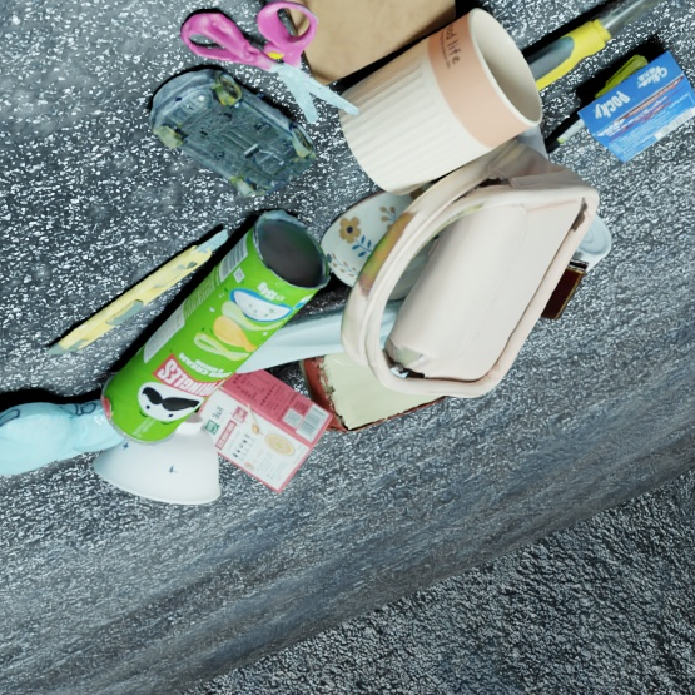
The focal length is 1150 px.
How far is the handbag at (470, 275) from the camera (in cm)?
81.4
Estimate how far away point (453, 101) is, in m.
0.707
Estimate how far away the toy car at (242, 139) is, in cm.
70.3
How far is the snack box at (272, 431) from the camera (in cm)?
109.1
